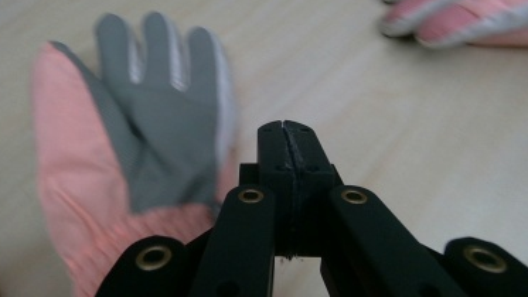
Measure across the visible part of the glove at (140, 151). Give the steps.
True size ~ 9.3 cm
Edges: (39, 158), (231, 146)
Size in pixels = sqrt((231 - 39)**2 + (158 - 146)**2) = 192 px
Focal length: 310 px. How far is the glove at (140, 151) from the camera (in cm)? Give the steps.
Depth = focal length * true size / size in pixels = 310 * 9.3 / 192 = 15.0 cm
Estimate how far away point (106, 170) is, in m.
0.147
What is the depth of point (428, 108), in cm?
20.0
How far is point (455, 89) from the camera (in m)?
0.206
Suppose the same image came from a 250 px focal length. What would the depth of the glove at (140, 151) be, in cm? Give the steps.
Depth = focal length * true size / size in pixels = 250 * 9.3 / 192 = 12.1 cm
